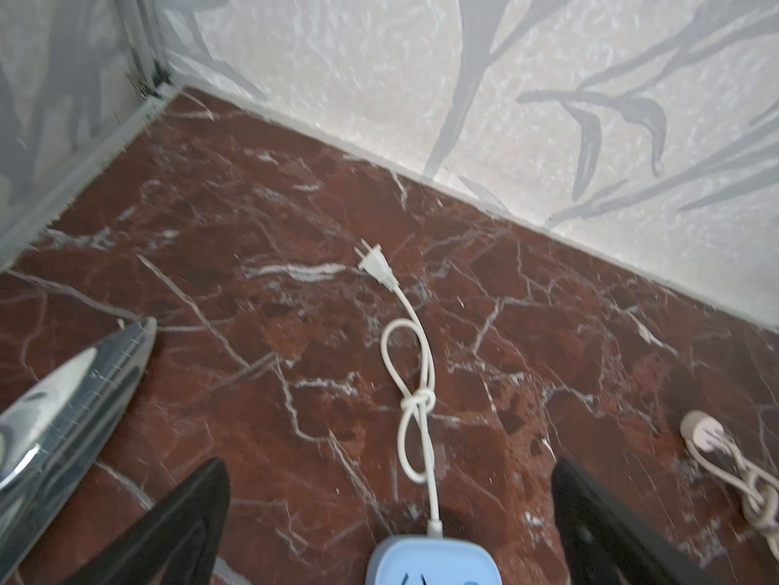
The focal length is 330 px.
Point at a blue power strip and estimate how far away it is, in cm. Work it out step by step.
Location: (408, 559)
Endpoints: (369, 560), (493, 560)
Size in the image = 493 - 369 = 124 px
Real size ≈ 9.2 cm
Depth = focal length × real size / size in the image = 330 × 9.2 / 124 = 24.5 cm
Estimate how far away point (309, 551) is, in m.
0.237
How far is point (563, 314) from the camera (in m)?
0.420
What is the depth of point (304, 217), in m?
0.370
